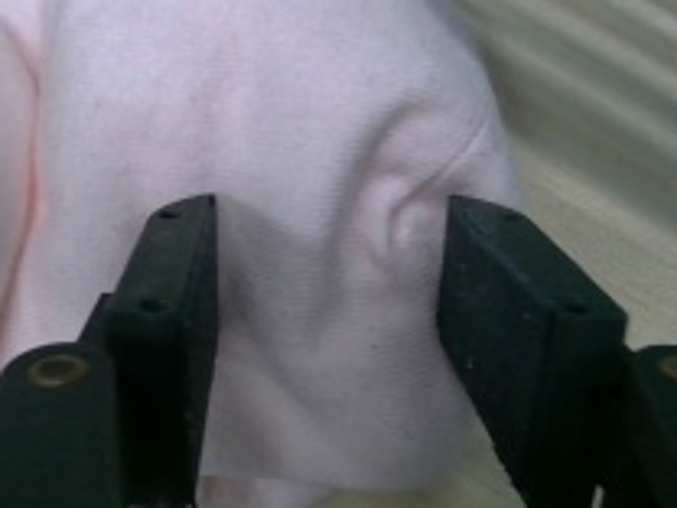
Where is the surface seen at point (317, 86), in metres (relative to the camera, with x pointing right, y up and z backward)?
(-0.003, 0.020, -0.085)

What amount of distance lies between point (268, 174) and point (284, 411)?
0.032 meters

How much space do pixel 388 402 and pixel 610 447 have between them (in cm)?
3.1

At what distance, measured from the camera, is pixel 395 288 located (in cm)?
9.2

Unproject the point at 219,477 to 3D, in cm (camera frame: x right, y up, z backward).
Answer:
(-1.6, -3.0, -9.8)

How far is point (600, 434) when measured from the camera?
7.2cm

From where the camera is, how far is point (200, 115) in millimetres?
87

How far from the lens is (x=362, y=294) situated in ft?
0.302

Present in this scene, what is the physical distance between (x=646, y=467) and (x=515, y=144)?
65 millimetres

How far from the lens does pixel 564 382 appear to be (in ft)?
0.230

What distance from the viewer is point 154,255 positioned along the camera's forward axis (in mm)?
75

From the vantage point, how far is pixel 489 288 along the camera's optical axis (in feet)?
0.260

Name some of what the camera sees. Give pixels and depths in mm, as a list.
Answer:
- sock (232, 66): 86 mm

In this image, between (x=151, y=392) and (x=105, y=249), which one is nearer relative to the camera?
(x=151, y=392)

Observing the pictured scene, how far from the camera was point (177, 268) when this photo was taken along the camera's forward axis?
73 mm

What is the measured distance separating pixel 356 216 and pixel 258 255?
1.3cm

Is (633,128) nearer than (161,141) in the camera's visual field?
No

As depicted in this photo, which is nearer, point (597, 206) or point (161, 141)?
point (161, 141)
